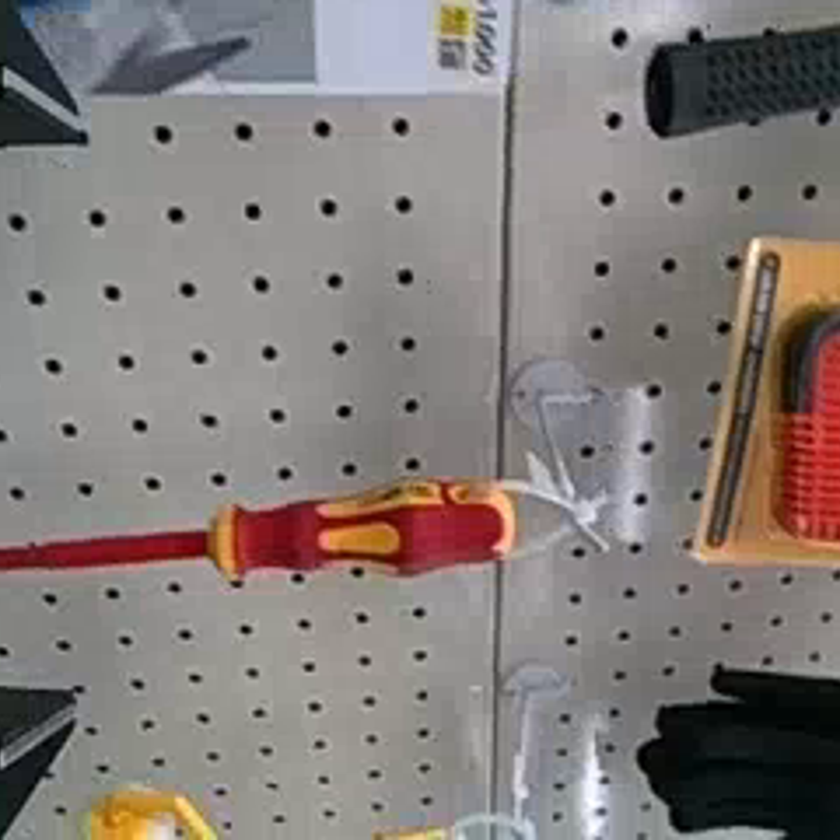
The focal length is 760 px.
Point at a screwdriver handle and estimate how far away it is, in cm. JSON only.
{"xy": [418, 526], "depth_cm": 24.7}
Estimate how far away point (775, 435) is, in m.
0.272
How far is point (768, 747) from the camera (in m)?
0.345
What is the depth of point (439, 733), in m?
0.430
